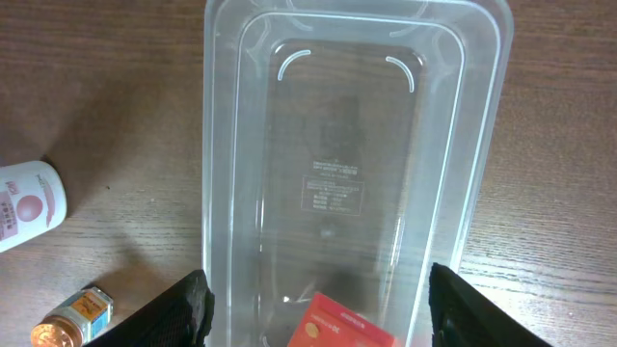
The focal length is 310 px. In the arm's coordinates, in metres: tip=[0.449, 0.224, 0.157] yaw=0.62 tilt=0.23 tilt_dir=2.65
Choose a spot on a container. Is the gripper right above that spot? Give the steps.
Container: at (352, 83)
Going straight down, the gripper lands at: (328, 171)
Gap right in the image ≈ 0.017 m
Gap up in the image ≈ 0.068 m
Image right, in the arm's axes = (cos(yaw), sin(yaw)) = (cos(0.62), sin(0.62)) = (0.814, 0.581)
Image up, in the arm's axes = (-sin(yaw), cos(yaw)) = (-0.581, 0.814)
Move = gap right × image right + gap up × image up = 0.017 × (0.814, 0.581) + 0.068 × (-0.581, 0.814) = (-0.026, 0.065) m
New position = tip + move = (0.449, 0.224) + (-0.026, 0.065) = (0.423, 0.289) m
Length of the move = √((-0.026)² + 0.065²) = 0.070 m
Lined up (within 0.02 m)? 0.070 ≥ 0.02, so no
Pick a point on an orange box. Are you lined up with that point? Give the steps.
Orange box: at (331, 328)
Going straight down, the gripper lands at: (328, 171)
Gap right in the image ≈ 0.007 m
Gap up in the image ≈ -0.097 m
Image right, in the arm's axes = (cos(yaw), sin(yaw)) = (cos(0.62), sin(0.62)) = (0.814, 0.581)
Image up, in the arm's axes = (-sin(yaw), cos(yaw)) = (-0.581, 0.814)
Move = gap right × image right + gap up × image up = 0.007 × (0.814, 0.581) + (-0.097) × (-0.581, 0.814) = (0.062, -0.075) m
New position = tip + move = (0.449, 0.224) + (0.062, -0.075) = (0.511, 0.149) m
Length of the move = √(0.062² + (-0.075)²) = 0.097 m
Lined up (within 0.02 m)? 0.097 ≥ 0.02, so no
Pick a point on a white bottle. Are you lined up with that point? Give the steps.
White bottle: at (33, 197)
Going straight down, the gripper lands at: (328, 171)
Gap right in the image ≈ -0.237 m
Gap up in the image ≈ -0.022 m
Image right, in the arm's axes = (cos(yaw), sin(yaw)) = (cos(0.62), sin(0.62)) = (0.814, 0.581)
Image up, in the arm's axes = (-sin(yaw), cos(yaw)) = (-0.581, 0.814)
Move = gap right × image right + gap up × image up = -0.237 × (0.814, 0.581) + (-0.022) × (-0.581, 0.814) = (-0.180, -0.156) m
New position = tip + move = (0.449, 0.224) + (-0.180, -0.156) = (0.269, 0.068) m
Length of the move = √((-0.180)² + (-0.156)²) = 0.238 m
Lined up (within 0.02 m)? 0.238 ≥ 0.02, so no
